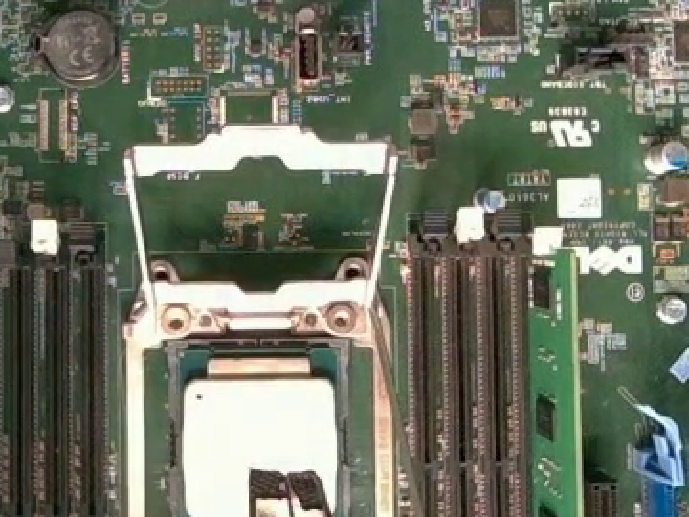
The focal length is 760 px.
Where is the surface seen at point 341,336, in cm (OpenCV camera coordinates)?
(-0.1, 2.1, 21.7)

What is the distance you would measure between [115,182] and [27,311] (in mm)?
44

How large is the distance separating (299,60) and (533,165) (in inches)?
2.98

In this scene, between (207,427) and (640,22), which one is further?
(640,22)

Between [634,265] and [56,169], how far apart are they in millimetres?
171

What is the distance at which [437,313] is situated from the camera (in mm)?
224

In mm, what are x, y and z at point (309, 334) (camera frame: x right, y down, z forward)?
(-11, 21, 218)

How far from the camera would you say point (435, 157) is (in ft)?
0.733

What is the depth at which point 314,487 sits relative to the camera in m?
0.152

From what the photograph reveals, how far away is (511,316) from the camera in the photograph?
22.5 centimetres

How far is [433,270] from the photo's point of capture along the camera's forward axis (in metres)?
0.222

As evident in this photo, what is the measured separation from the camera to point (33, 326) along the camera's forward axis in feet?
0.685

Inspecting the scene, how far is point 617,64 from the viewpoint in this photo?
0.221m

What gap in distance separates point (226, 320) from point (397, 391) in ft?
0.173

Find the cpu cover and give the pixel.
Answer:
(261,138)

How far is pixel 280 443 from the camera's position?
0.213m

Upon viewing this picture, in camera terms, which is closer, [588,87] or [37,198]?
[37,198]
